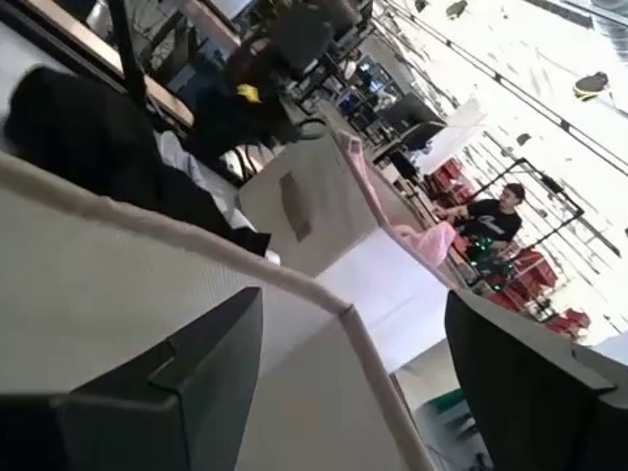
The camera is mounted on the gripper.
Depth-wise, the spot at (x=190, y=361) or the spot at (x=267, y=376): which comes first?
the spot at (x=190, y=361)
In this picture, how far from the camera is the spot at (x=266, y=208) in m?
0.680 m
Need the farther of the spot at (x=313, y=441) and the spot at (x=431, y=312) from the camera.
the spot at (x=431, y=312)
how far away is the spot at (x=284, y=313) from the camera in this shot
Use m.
0.211 m
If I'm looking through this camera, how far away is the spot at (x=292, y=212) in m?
0.629 m
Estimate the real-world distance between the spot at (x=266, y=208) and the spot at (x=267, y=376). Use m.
0.476 m
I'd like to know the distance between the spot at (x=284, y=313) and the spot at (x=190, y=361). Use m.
0.147 m
